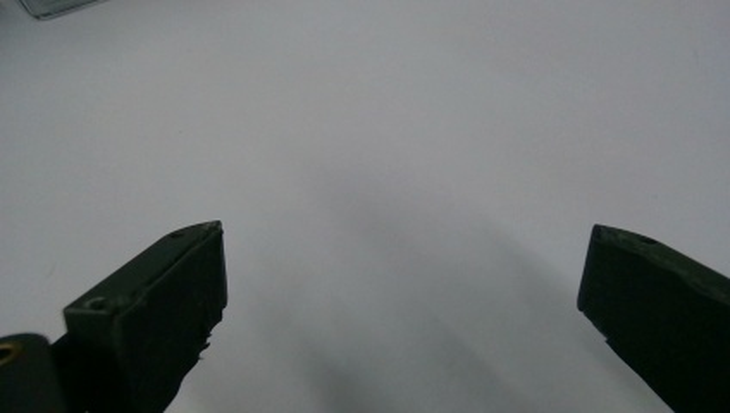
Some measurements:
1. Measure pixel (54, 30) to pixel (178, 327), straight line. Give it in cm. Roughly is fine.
30
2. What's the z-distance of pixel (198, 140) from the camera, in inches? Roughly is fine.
7
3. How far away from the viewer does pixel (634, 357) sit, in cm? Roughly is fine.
8
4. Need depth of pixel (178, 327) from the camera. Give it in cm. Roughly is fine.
7
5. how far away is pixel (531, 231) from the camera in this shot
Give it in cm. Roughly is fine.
15
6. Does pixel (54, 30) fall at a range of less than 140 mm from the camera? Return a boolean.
false
